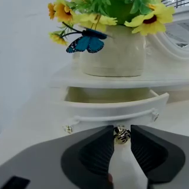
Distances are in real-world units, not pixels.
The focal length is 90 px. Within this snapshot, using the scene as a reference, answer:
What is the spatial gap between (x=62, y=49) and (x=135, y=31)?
0.258 m

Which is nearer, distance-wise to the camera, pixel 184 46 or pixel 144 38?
pixel 144 38

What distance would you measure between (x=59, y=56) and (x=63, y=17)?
0.203 metres

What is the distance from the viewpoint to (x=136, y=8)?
4.5 centimetres

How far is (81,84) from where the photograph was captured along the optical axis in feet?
0.395

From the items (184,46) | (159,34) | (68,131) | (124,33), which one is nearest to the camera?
(124,33)

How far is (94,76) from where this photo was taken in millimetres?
130

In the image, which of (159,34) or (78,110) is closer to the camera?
(78,110)

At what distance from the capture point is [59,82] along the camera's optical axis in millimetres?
131

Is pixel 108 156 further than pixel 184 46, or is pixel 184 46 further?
pixel 184 46

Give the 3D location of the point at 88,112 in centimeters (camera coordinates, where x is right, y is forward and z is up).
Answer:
(-0.8, 10.8, -2.1)

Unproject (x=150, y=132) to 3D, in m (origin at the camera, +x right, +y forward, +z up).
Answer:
(0.054, 0.076, -0.042)

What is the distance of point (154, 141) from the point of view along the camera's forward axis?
6.1 cm

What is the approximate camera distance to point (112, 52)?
10.8 centimetres

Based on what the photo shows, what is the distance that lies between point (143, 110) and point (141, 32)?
0.095 m

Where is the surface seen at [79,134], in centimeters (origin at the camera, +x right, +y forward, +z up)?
(-1.7, 9.3, -4.1)

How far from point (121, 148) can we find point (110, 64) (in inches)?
4.99

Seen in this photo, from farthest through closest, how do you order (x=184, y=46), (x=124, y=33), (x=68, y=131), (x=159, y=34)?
(x=184, y=46) > (x=159, y=34) > (x=68, y=131) > (x=124, y=33)

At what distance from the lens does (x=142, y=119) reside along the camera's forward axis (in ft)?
0.366

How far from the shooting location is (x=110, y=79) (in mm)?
121

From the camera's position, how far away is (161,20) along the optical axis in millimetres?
40

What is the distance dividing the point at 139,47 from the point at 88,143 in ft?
0.457

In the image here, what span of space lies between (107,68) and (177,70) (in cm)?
31.8
